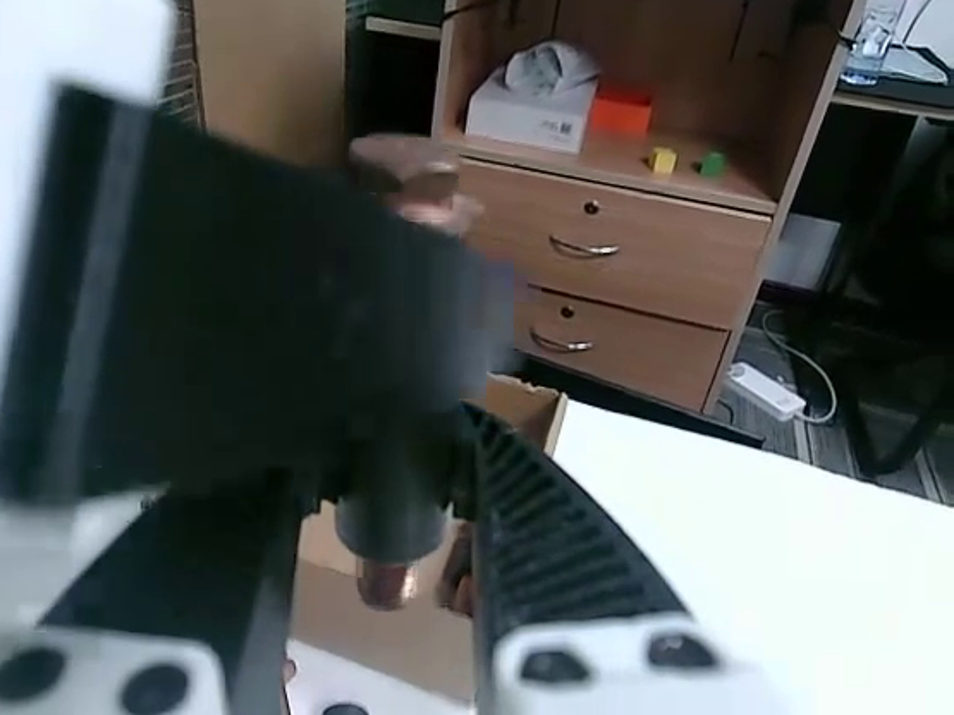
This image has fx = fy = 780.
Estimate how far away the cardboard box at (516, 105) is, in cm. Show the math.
Physical size ≈ 15.9 cm
Edge pixels: (473, 97), (587, 118)
Size in pixels = √((587 - 473)² + (118 - 97)²) = 116 px
Distance from the camera = focal length · physical size / size in pixels = 780 · 15.9 / 116 = 106.9 cm
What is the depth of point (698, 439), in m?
0.44
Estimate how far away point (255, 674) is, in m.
0.08
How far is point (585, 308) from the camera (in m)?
1.10
